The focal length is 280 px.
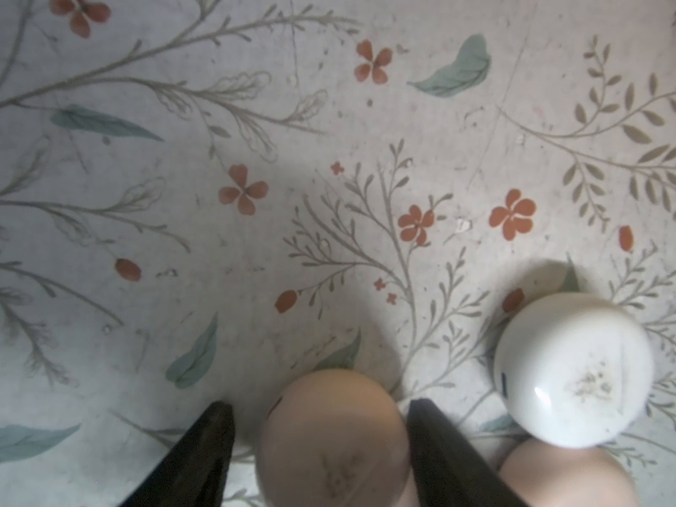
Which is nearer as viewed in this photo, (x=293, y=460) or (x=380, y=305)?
(x=293, y=460)

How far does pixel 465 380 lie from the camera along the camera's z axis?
110mm

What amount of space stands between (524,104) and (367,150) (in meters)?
0.055

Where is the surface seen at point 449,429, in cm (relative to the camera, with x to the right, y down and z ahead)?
(3.0, 4.5, 8.1)

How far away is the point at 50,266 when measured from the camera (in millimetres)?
78

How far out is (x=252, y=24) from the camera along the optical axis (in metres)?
0.081

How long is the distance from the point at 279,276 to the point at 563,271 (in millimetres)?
104

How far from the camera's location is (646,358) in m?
0.097

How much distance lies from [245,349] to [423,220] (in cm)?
7.2

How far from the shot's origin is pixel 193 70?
0.079m

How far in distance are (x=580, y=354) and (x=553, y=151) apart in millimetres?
63

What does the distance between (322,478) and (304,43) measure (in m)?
0.116

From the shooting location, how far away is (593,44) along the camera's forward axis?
10.2 centimetres

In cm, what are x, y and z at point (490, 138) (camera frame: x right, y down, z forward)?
(5.0, -3.6, 9.9)

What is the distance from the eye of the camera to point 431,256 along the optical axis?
0.330ft

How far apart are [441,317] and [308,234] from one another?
5.5 cm

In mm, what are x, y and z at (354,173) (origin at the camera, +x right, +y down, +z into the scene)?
(5, -24, 92)

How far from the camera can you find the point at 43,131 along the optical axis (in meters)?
0.074

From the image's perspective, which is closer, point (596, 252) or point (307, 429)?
point (307, 429)

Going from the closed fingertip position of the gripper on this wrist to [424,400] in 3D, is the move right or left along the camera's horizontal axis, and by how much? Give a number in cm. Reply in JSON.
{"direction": "right", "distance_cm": 3.5}

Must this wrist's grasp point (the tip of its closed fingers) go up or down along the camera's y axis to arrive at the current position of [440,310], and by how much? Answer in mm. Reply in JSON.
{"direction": "up", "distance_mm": 31}

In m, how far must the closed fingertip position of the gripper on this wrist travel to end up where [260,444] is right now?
0.021

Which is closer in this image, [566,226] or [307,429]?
[307,429]

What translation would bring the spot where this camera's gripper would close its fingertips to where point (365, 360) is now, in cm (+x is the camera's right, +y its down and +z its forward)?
(1.7, -1.5, 0.6)

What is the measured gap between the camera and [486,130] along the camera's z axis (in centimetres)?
9.8
